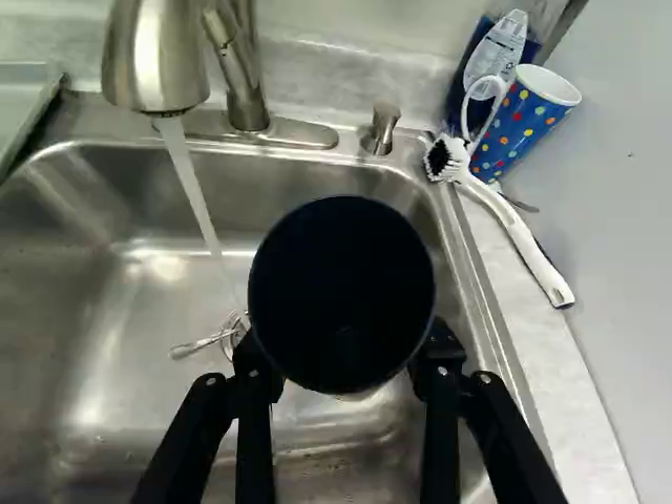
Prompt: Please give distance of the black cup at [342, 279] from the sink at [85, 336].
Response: 17.5 in

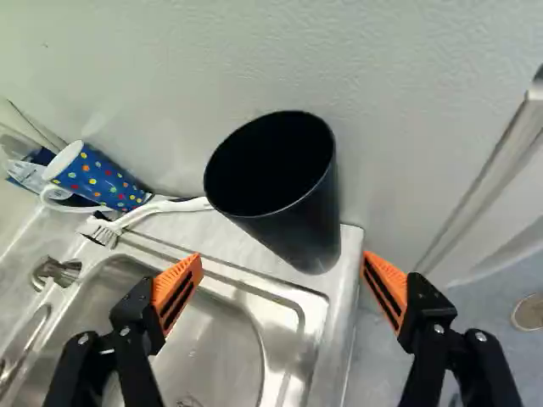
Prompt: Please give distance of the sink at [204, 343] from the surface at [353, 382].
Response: 27.8 in

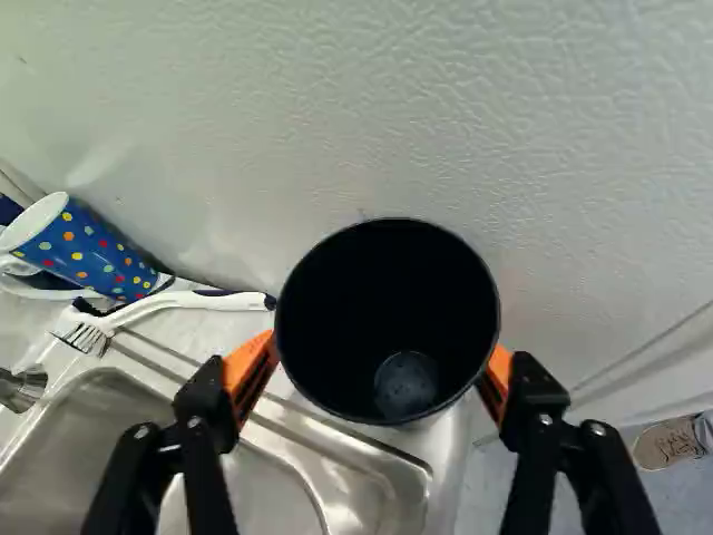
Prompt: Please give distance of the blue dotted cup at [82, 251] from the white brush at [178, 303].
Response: 4.6 in

